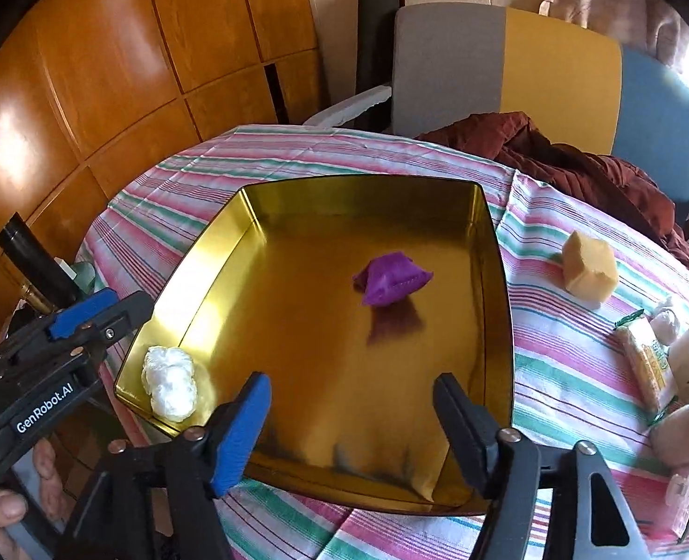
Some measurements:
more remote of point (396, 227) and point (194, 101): Point (194, 101).
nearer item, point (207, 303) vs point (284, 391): Point (284, 391).
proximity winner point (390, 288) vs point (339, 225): Point (390, 288).
